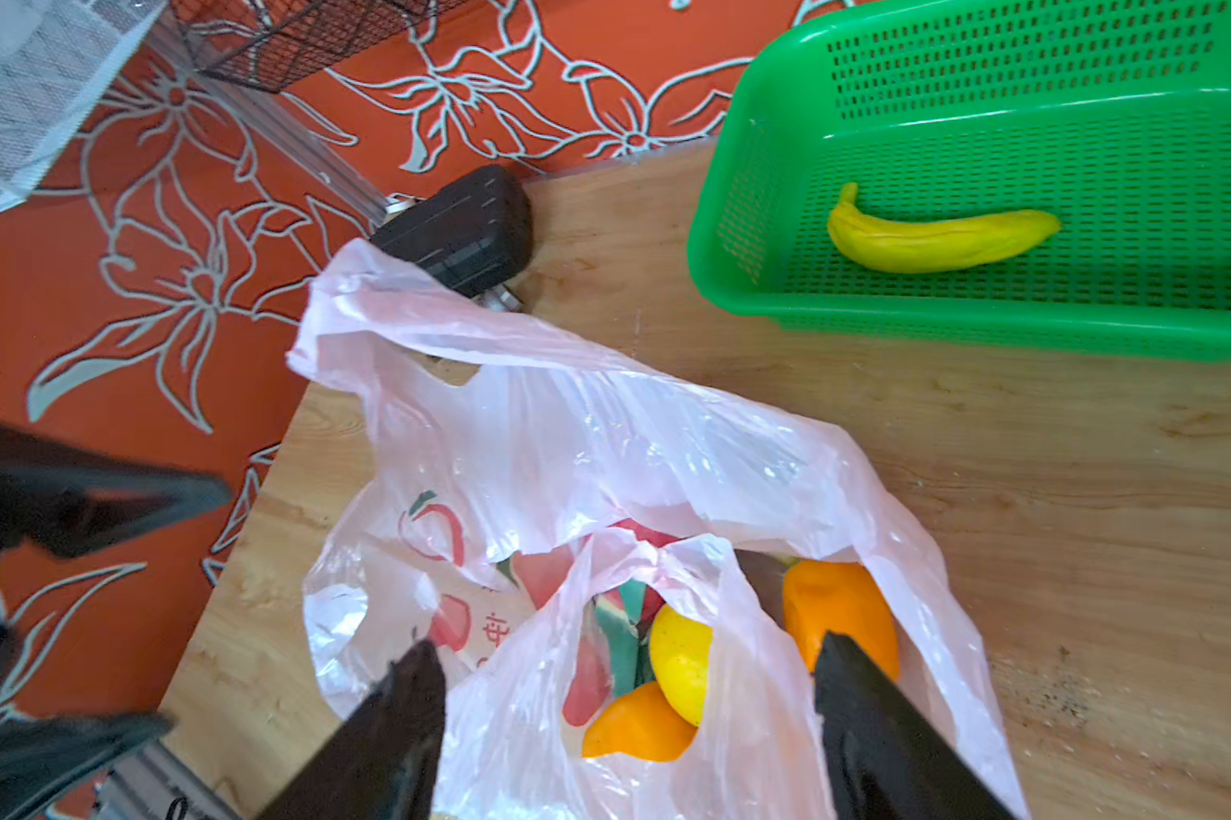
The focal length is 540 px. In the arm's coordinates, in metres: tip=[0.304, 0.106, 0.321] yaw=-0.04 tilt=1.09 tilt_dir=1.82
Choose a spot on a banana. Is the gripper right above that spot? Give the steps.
Banana: pixel (953, 245)
Where the gripper would land: (878, 707)
Gap right in the image ≈ 0.111 m
Gap up in the image ≈ 0.265 m
Image right, in the arm's axes = (cos(yaw), sin(yaw)) = (cos(-0.04), sin(-0.04)) = (0.999, -0.040)
Image up, in the arm's axes = (-sin(yaw), cos(yaw)) = (0.040, 0.999)
Move = gap right · image right + gap up · image up = 0.111 · (0.999, -0.040) + 0.265 · (0.040, 0.999) = (0.121, 0.260) m
Target = tip + move = (0.304, 0.106) + (0.121, 0.260) = (0.425, 0.366) m
Length of the move = √(0.121² + 0.260²) = 0.287 m
Lined up (within 0.02 m)? 0.287 ≥ 0.02, so no
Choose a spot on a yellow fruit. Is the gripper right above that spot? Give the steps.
Yellow fruit: pixel (679, 637)
Where the gripper would land: (878, 707)
Gap right in the image ≈ -0.087 m
Gap up in the image ≈ 0.030 m
Image right, in the arm's axes = (cos(yaw), sin(yaw)) = (cos(-0.04), sin(-0.04)) = (0.999, -0.040)
Image up, in the arm's axes = (-sin(yaw), cos(yaw)) = (0.040, 0.999)
Move = gap right · image right + gap up · image up = -0.087 · (0.999, -0.040) + 0.030 · (0.040, 0.999) = (-0.086, 0.033) m
Target = tip + move = (0.304, 0.106) + (-0.086, 0.033) = (0.218, 0.139) m
Length of the move = √((-0.086)² + 0.033²) = 0.092 m
Lined up (within 0.02 m)? 0.092 ≥ 0.02, so no
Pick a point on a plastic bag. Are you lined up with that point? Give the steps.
Plastic bag: pixel (690, 442)
Where the gripper would land: (878, 707)
Gap right in the image ≈ -0.036 m
Gap up in the image ≈ 0.092 m
Image right, in the arm's axes = (cos(yaw), sin(yaw)) = (cos(-0.04), sin(-0.04)) = (0.999, -0.040)
Image up, in the arm's axes = (-sin(yaw), cos(yaw)) = (0.040, 0.999)
Move = gap right · image right + gap up · image up = -0.036 · (0.999, -0.040) + 0.092 · (0.040, 0.999) = (-0.032, 0.093) m
Target = tip + move = (0.304, 0.106) + (-0.032, 0.093) = (0.272, 0.199) m
Length of the move = √((-0.032)² + 0.093²) = 0.098 m
Lined up (within 0.02 m)? 0.098 ≥ 0.02, so no
